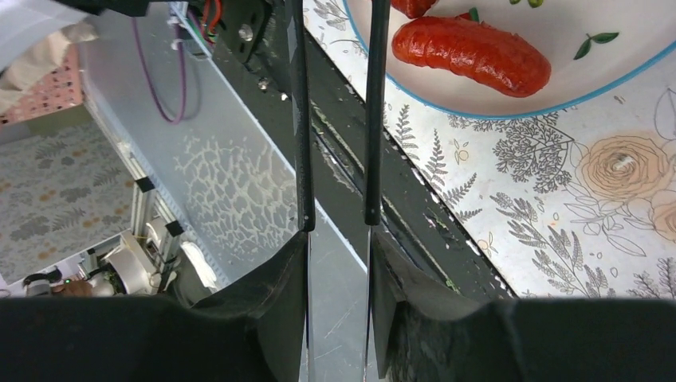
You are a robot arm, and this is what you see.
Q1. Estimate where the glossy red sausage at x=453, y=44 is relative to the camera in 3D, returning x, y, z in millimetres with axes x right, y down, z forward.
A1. 62, -83, 189

